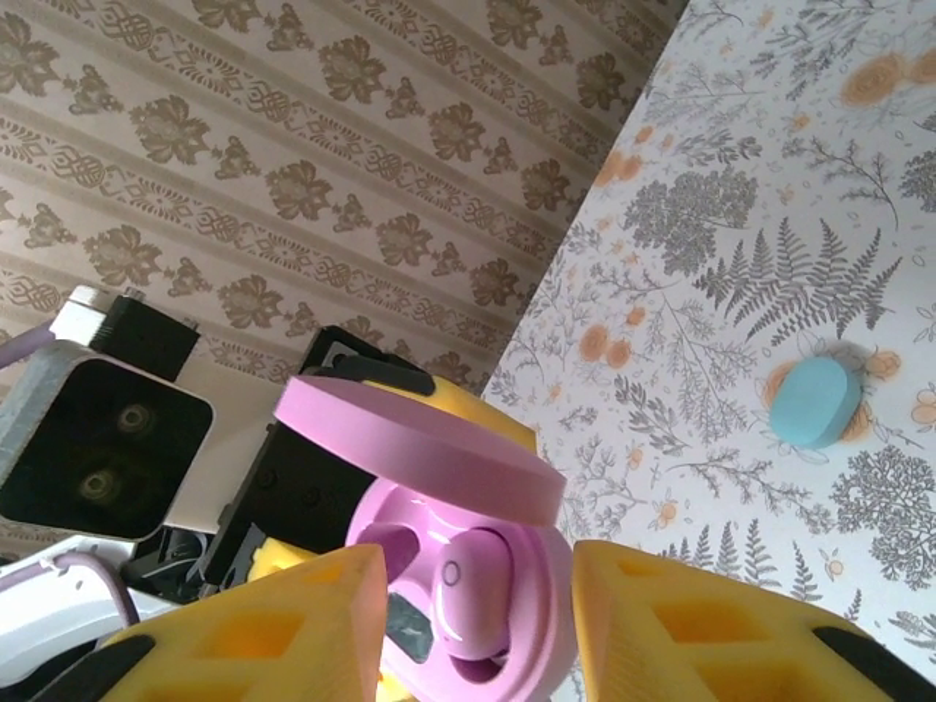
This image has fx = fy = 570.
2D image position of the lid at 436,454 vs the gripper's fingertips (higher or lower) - Higher
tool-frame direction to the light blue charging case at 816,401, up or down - Down
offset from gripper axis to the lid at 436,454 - Left by 0.6cm and up by 2.2cm
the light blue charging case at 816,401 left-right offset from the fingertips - Right by 21.5cm
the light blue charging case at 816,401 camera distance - 35.2cm
